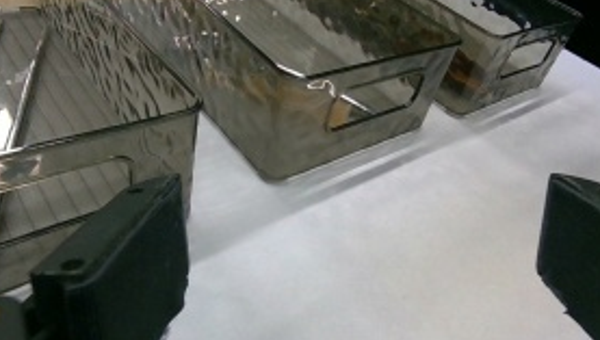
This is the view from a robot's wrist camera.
In camera coordinates, the spot at (265, 219) has a depth of 0.268 meters.
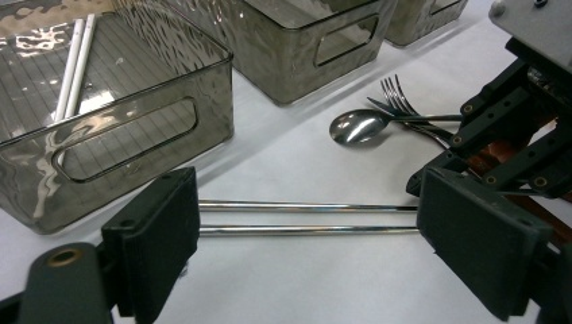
In camera coordinates, the spot at (286, 154) has a depth of 0.242 meters.
